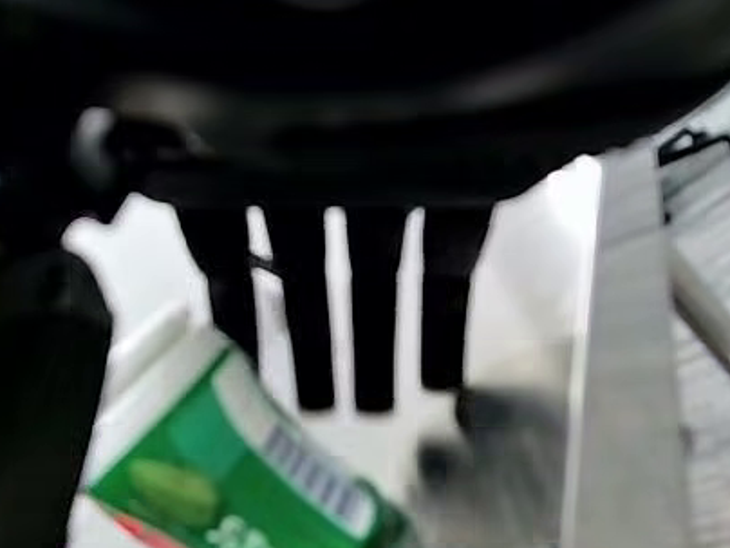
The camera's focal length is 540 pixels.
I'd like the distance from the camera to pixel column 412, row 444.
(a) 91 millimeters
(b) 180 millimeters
(b)
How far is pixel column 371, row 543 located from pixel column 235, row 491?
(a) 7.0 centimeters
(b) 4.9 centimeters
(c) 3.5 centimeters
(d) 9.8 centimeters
(c)
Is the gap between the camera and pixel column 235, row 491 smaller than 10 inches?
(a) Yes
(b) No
(a)
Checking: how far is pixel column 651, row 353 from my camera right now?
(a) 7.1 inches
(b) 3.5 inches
(a)
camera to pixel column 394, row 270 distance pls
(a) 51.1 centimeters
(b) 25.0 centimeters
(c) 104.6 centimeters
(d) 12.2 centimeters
(d)
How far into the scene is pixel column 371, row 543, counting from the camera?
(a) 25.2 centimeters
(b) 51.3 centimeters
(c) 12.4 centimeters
(c)
